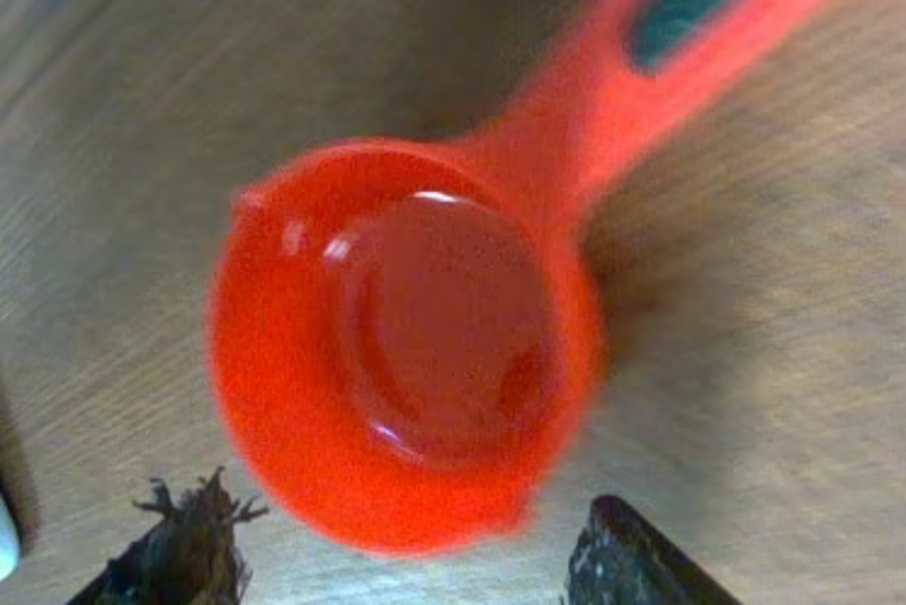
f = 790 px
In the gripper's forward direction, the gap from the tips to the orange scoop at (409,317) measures 4.5 centimeters.
